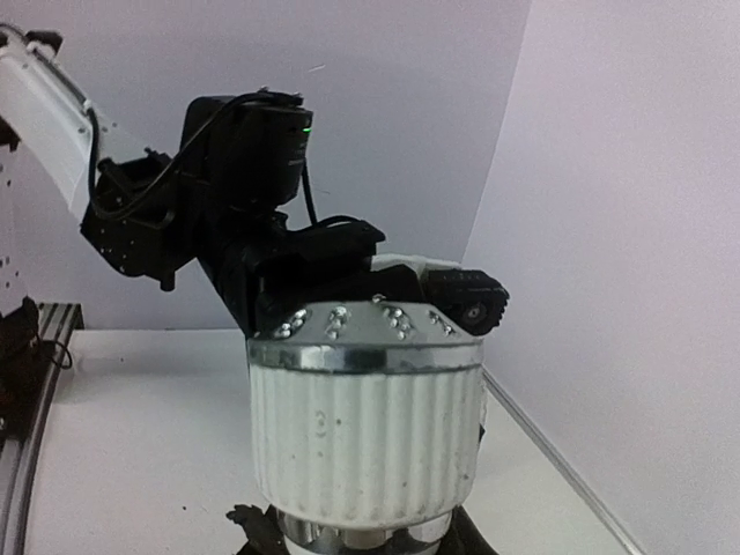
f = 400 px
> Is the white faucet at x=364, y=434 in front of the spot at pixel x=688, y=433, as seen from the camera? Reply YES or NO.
YES
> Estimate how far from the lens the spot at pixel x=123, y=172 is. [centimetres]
The depth is 22.0 centimetres.
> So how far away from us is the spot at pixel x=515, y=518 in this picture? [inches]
Looks like 16.9 inches.
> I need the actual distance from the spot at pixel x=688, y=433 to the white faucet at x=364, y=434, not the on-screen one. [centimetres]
approx 55.6 centimetres
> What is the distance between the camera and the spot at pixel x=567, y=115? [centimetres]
That's 56.4 centimetres.
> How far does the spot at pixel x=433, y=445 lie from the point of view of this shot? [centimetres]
The camera is 5.6 centimetres from the spot at pixel x=433, y=445.
